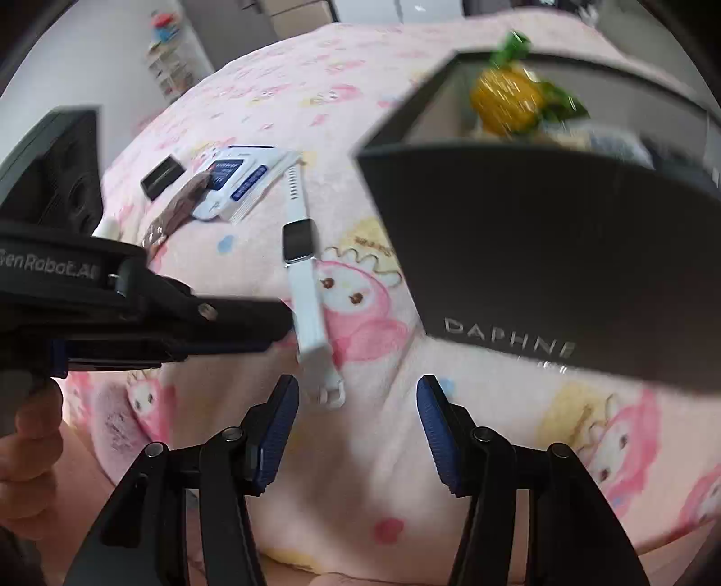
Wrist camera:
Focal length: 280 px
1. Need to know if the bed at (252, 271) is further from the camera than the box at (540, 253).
Yep
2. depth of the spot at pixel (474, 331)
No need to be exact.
Approximately 11 cm
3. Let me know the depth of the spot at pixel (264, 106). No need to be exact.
Approximately 35 cm
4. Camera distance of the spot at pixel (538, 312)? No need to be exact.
Approximately 8 cm
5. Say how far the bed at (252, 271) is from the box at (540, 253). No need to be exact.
Approximately 16 cm
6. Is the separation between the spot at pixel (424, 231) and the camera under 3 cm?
Nope
